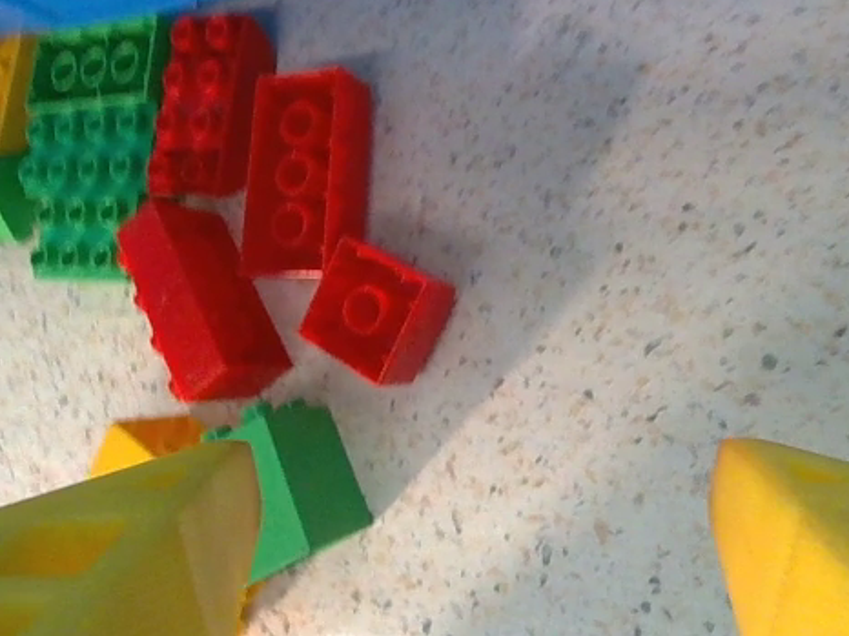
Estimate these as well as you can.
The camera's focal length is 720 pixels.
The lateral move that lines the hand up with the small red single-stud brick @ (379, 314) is 1.1 inches left.
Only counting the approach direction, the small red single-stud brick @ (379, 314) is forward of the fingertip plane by 3.7 inches.
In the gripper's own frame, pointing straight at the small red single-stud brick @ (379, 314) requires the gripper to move down.
